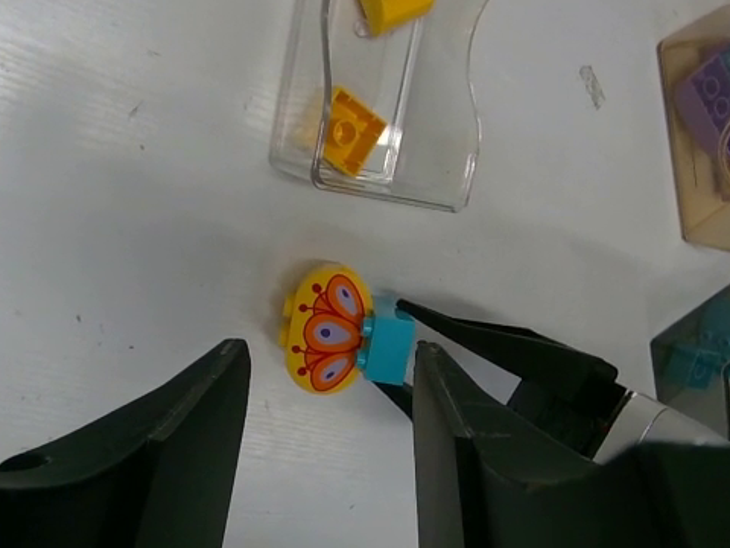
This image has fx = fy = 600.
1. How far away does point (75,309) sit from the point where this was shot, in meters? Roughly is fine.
Approx. 0.27 meters.
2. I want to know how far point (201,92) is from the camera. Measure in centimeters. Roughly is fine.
Approx. 27 centimeters.
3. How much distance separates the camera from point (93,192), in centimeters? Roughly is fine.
Approx. 26 centimeters.
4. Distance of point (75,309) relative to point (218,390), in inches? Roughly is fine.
Approx. 7 inches.
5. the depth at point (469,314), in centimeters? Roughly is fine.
Approx. 38 centimeters.
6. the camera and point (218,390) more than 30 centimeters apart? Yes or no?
No.
